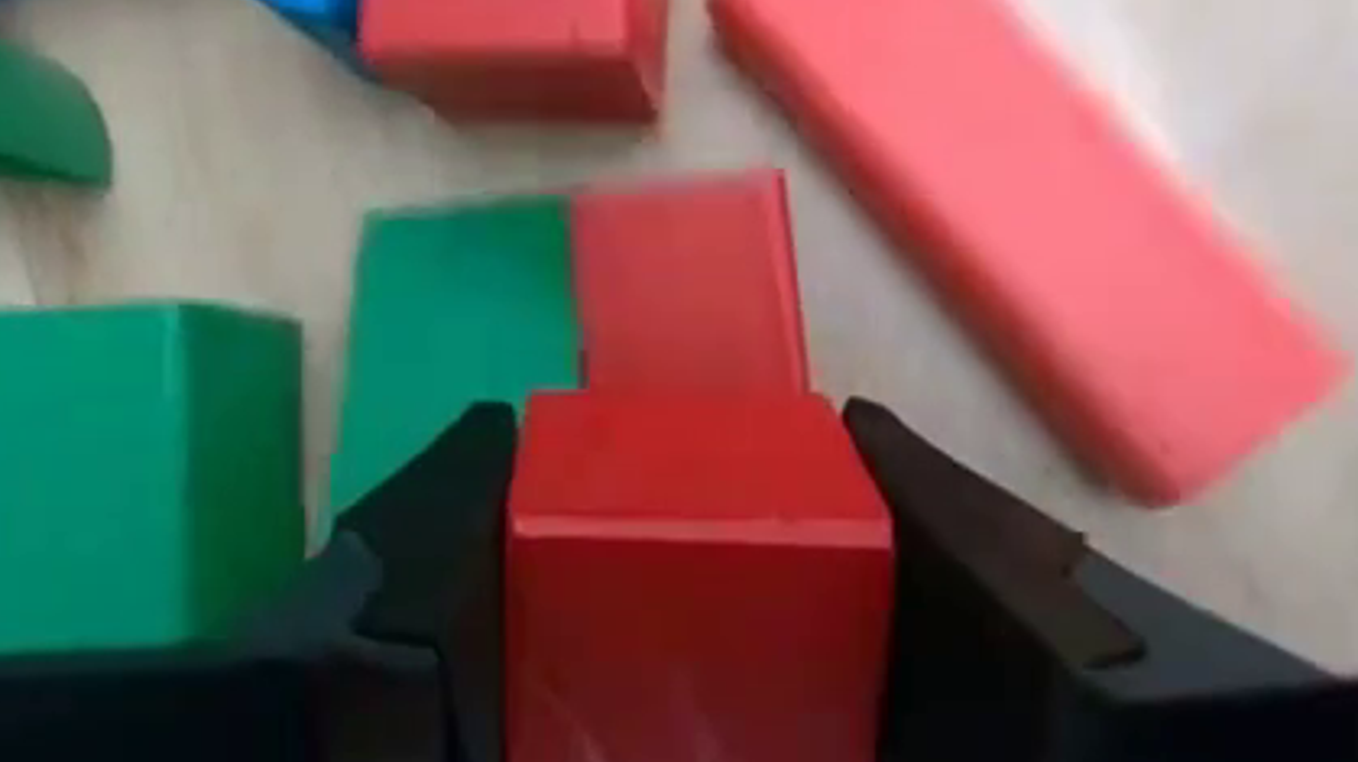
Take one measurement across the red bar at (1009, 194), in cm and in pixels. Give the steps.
Real span ≈ 2.6 cm
Edge pixels: (925, 273), (1103, 107)
Span in pixels = √((1103 - 925)² + (273 - 107)²) = 243 px
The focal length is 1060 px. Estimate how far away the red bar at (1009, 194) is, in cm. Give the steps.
Distance from the camera = focal length × real span / span in pixels = 1060 × 2.6 / 243 = 11.3 cm
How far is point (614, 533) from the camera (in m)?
0.074
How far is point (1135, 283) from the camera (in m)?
0.111
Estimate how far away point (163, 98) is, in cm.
15.0
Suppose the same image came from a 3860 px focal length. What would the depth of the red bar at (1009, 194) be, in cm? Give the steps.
Distance from the camera = focal length × real span / span in pixels = 3860 × 2.6 / 243 = 41.3 cm
